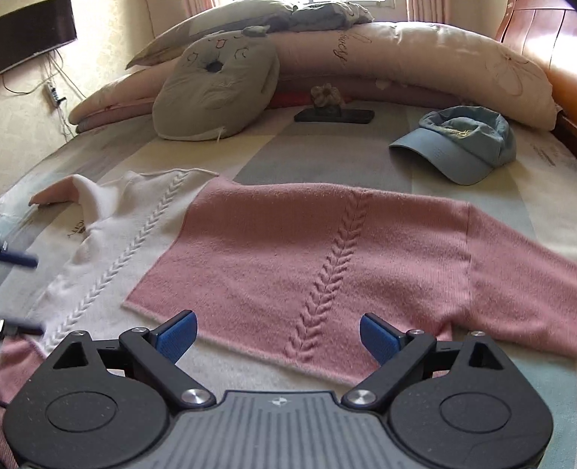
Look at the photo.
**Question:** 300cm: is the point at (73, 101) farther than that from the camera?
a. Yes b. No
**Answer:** b.

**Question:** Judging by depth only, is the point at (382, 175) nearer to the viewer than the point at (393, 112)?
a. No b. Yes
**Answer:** b.

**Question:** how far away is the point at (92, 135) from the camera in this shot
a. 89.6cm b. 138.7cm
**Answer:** a.

